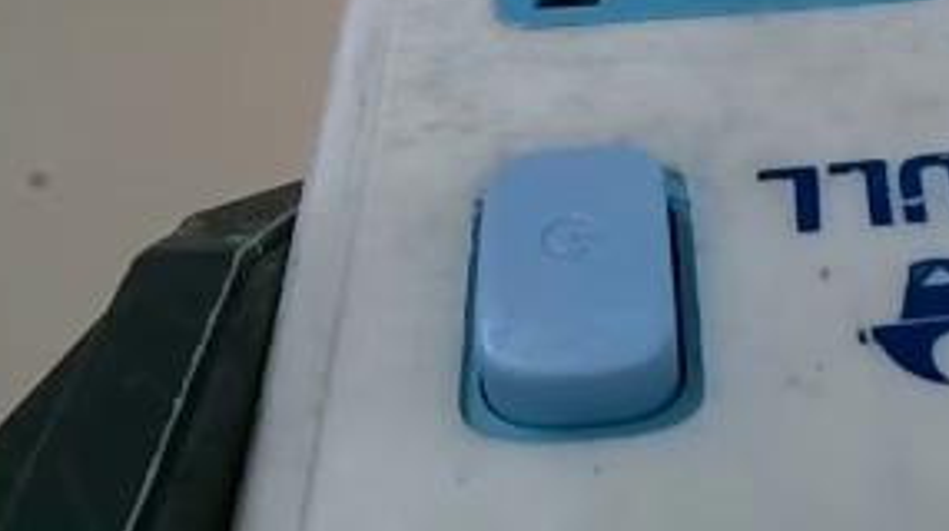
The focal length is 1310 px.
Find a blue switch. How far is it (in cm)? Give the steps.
Location: (575, 323)
Endpoints: (472, 287), (675, 287)
Size in the image = 675 − 472 = 203 px
True size ≈ 1.0 cm
Distance = focal length × true size ÷ size in the image = 1310 × 1.0 ÷ 203 = 6.5 cm
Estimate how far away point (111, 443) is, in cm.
6.2
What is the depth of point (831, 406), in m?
0.065
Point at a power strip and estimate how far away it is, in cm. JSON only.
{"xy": [784, 363], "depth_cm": 6.6}
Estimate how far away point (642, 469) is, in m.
0.063
